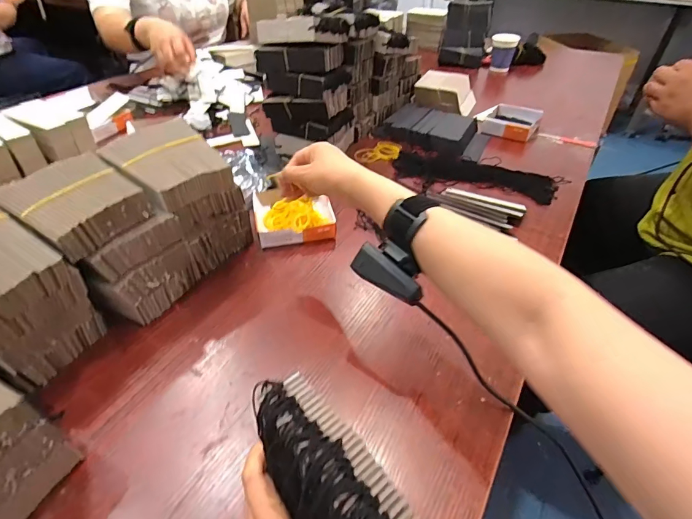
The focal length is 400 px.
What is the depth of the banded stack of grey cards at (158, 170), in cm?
48.0
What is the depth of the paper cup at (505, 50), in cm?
118.4
